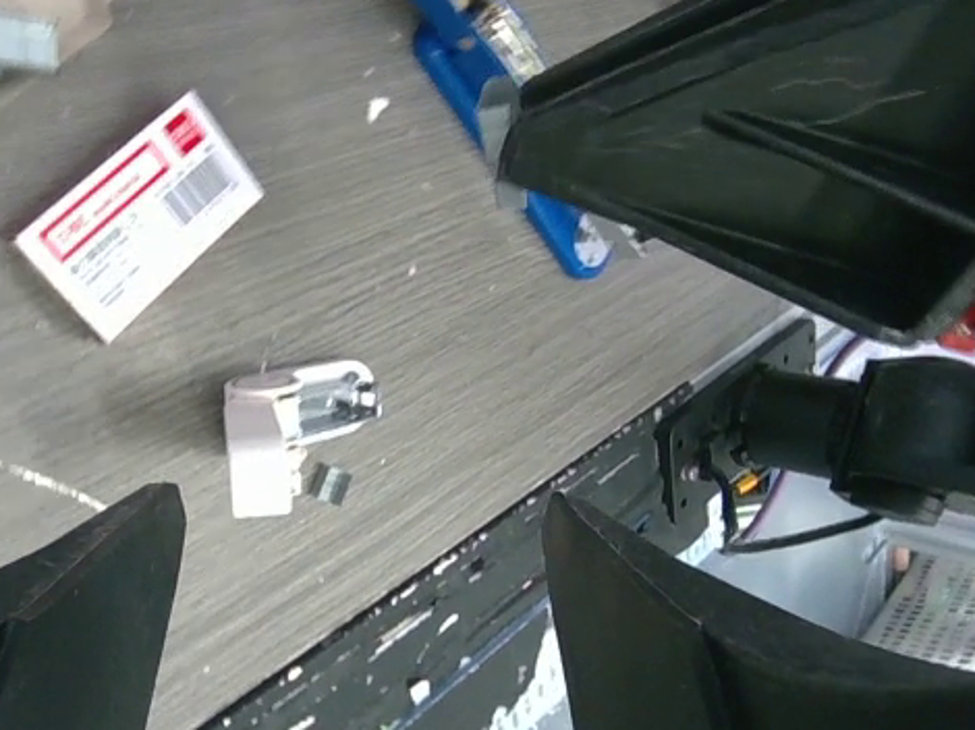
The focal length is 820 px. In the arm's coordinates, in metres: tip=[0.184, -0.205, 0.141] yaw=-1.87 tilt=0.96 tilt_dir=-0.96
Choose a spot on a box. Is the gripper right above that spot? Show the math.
Box: at (115, 241)
Going straight down, the gripper lands at: (78, 407)
Offset right in the image ≈ 0.005 m
Offset up in the image ≈ 0.049 m
Image right, in the arm's axes = (cos(yaw), sin(yaw)) = (cos(-1.87), sin(-1.87)) = (-0.295, -0.956)
Image up, in the arm's axes = (-sin(yaw), cos(yaw)) = (0.956, -0.295)
Move = offset right × image right + offset up × image up = 0.005 × (-0.295, -0.956) + 0.049 × (0.956, -0.295) = (0.045, -0.019) m
Goal = tip + move = (0.184, -0.205) + (0.045, -0.019) = (0.229, -0.224) m
Length of the move = √(0.045² + (-0.019)²) = 0.049 m
Lined up (within 0.02 m)? 0.049 ≥ 0.02, so no
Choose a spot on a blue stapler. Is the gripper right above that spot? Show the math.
Blue stapler: at (469, 42)
Going straight down, the gripper lands at: (78, 407)
Offset right in the image ≈ 0.138 m
Offset up in the image ≈ 0.123 m
Image right, in the arm's axes = (cos(yaw), sin(yaw)) = (cos(-1.87), sin(-1.87)) = (-0.295, -0.956)
Image up, in the arm's axes = (-sin(yaw), cos(yaw)) = (0.956, -0.295)
Move = offset right × image right + offset up × image up = 0.138 × (-0.295, -0.956) + 0.123 × (0.956, -0.295) = (0.077, -0.168) m
Goal = tip + move = (0.184, -0.205) + (0.077, -0.168) = (0.261, -0.373) m
Length of the move = √(0.077² + (-0.168)²) = 0.185 m
Lined up (within 0.02 m)? 0.185 ≥ 0.02, so no
